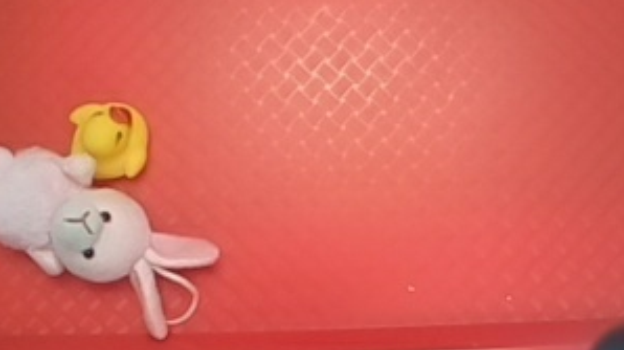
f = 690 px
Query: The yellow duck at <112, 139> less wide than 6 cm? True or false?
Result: True.
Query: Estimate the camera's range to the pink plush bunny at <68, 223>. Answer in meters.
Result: Roughly 0.262 m.
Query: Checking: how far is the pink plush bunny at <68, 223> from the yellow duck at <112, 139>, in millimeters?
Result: Roughly 37 mm.
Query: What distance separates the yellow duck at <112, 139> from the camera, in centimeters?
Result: Roughly 27.2 cm.
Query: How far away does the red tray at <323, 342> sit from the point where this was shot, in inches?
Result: Roughly 11.1 in.
